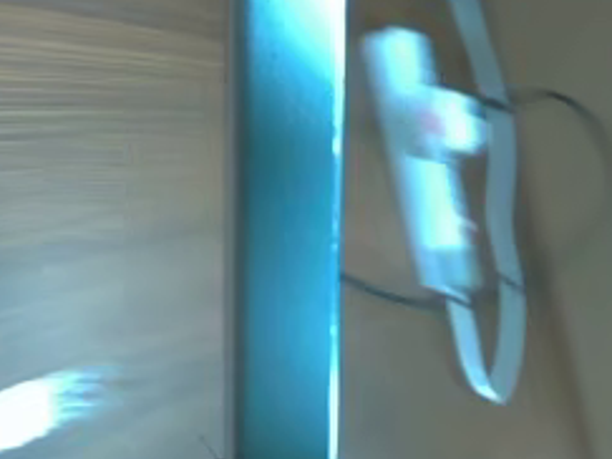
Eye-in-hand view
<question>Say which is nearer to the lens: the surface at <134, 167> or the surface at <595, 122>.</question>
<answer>Pretty sure it's the surface at <134, 167>.</answer>
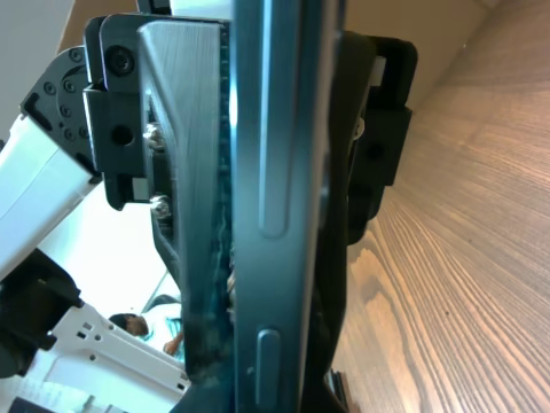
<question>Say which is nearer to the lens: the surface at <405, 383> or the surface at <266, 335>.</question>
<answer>Pretty sure it's the surface at <266, 335>.</answer>
